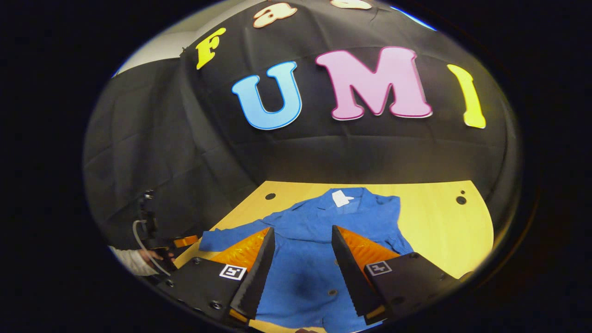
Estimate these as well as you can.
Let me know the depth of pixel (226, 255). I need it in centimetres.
Approx. 8.6 cm.
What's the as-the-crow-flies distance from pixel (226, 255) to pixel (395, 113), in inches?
Approx. 22.0 in.
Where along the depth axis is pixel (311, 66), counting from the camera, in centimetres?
Approx. 40.1 cm.
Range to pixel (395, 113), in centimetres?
Approx. 37.9 cm.
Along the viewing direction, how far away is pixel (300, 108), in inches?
Approx. 20.4 in.
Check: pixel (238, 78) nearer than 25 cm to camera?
No.
